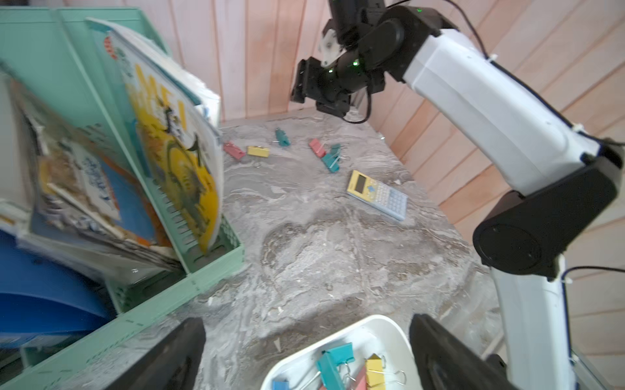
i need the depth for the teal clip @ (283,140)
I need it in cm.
58.8 centimeters
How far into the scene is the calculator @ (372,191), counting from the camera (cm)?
56.8 centimeters
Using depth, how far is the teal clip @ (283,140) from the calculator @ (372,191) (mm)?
267 millimeters
